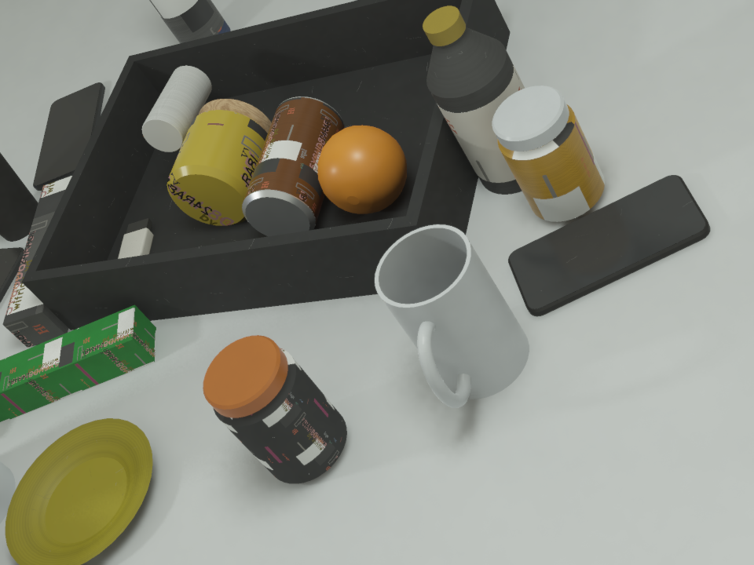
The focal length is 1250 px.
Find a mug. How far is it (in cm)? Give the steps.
Location: (453, 318)
Endpoints: (407, 234), (496, 393)
Size in pixels = √((496 - 407)² + (393 - 234)²) = 182 px
Actual size ≈ 13.4 cm
Depth = focal length · actual size / size in pixels = 1250 · 13.4 / 182 = 92.0 cm
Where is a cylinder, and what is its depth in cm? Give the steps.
Location: (177, 108)
Endpoints: (155, 148), (198, 69)
Size in pixels = √((198 - 155)² + (148 - 69)²) = 90 px
Actual size ≈ 9.0 cm
Depth = focal length · actual size / size in pixels = 1250 · 9.0 / 90 = 125.0 cm
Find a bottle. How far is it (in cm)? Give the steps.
Location: (472, 92)
Endpoints: (444, 117), (520, 79)
Size in pixels = √((520 - 444)² + (117 - 79)²) = 85 px
Actual size ≈ 6.6 cm
Depth = focal length · actual size / size in pixels = 1250 · 6.6 / 85 = 97.1 cm
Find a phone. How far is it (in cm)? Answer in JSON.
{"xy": [67, 133], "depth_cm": 139.3}
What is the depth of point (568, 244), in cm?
95.4
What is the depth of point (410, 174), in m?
1.097
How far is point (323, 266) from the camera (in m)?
1.010
